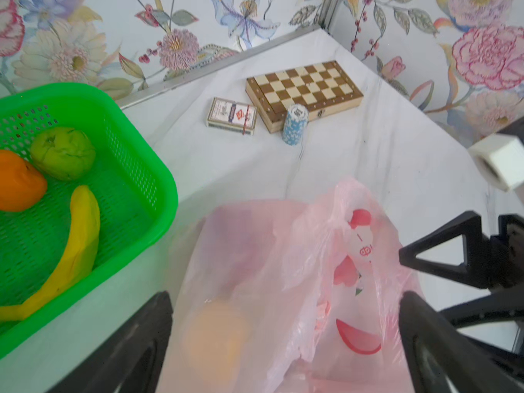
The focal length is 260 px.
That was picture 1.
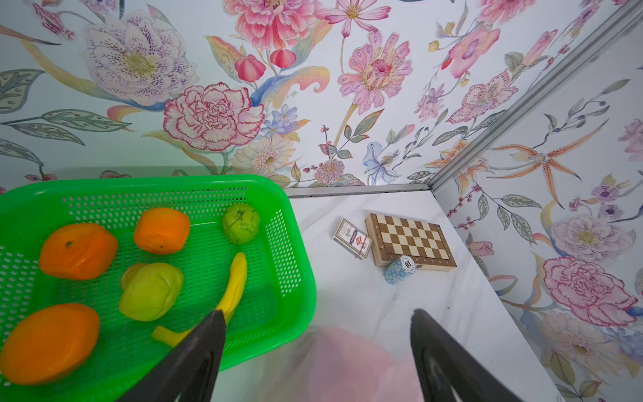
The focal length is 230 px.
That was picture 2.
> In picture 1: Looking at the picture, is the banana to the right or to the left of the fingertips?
Left
